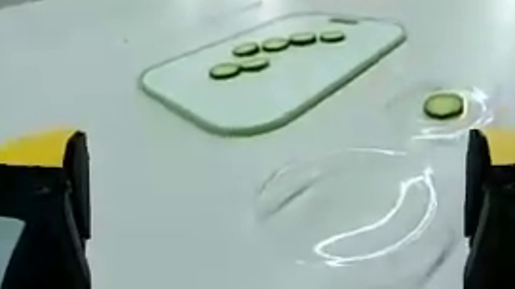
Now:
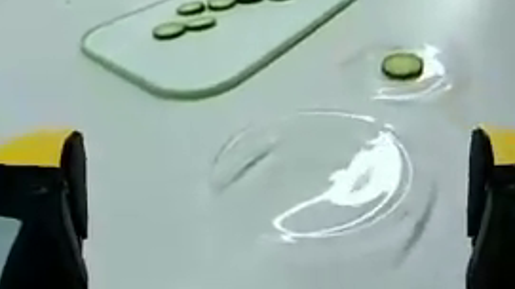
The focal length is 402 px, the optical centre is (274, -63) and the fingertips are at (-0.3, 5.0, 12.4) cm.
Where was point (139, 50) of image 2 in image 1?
[195, 89]
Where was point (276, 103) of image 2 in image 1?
[323, 140]
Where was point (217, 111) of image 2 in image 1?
[266, 146]
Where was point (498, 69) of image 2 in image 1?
out of view
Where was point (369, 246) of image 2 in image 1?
[398, 271]
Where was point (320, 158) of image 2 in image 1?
[360, 191]
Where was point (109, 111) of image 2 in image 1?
[164, 145]
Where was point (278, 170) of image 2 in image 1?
[319, 201]
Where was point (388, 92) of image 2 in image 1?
[429, 131]
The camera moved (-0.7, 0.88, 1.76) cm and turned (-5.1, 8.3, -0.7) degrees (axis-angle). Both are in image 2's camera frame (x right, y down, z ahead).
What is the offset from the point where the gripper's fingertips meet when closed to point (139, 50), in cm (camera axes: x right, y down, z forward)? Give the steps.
In image 1: (195, 89)
Lens distortion: too large to triangulate
Estimated depth ≈ 34.7 cm
Right of the camera ≈ -12.5 cm
Down from the camera ≈ 10.4 cm
Offset = (right, down, depth) − fingertips = (-12.5, 10.4, 34.7) − (-0.3, 5.0, 12.4) = (-12.2, 5.4, 22.3) cm
Between the fingers? no
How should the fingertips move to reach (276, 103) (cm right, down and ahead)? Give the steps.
In image 1: (323, 140)
Lens distortion: too large to triangulate
Estimated depth ≈ 26.4 cm
Right of the camera ≈ 0.1 cm
Down from the camera ≈ 11.6 cm
Offset = (right, down, depth) − fingertips = (0.1, 11.6, 26.4) − (-0.3, 5.0, 12.4) = (0.4, 6.6, 14.0) cm
Between the fingers? no
